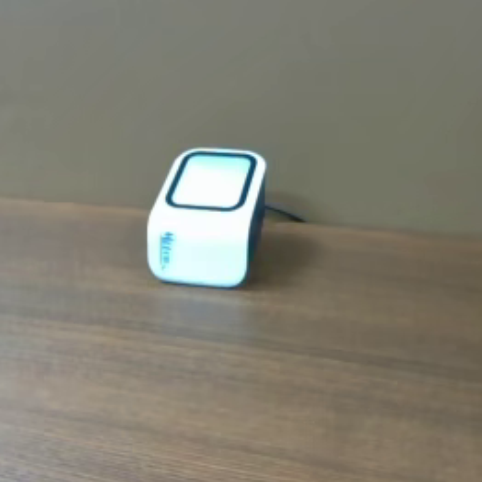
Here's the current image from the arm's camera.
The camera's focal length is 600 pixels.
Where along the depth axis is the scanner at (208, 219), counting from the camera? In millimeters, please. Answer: 503
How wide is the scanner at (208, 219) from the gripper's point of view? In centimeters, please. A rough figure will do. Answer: 9
